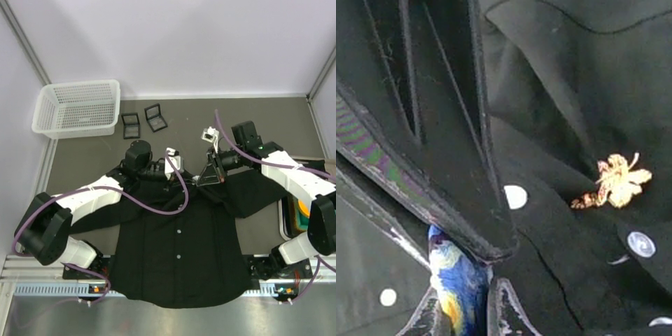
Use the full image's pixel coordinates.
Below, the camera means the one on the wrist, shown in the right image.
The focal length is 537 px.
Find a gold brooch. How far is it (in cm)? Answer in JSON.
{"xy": [616, 179], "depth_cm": 28.9}
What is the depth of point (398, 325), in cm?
38.1
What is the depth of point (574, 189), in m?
0.294
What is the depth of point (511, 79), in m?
0.346
